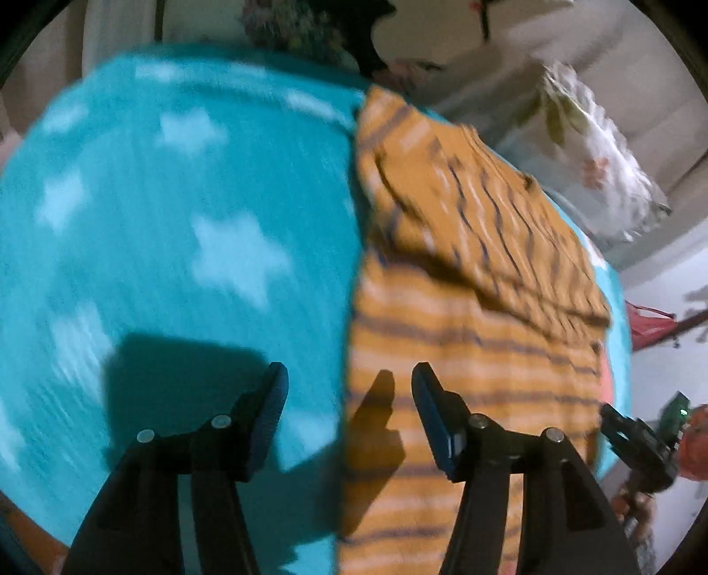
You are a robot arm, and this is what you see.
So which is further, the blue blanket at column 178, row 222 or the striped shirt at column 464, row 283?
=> the striped shirt
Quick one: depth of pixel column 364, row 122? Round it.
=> 8 inches
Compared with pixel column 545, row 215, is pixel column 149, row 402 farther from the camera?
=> no
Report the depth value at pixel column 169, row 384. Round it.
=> 4 inches
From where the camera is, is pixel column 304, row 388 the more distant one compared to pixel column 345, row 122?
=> no
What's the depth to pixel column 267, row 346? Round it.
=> 5 inches
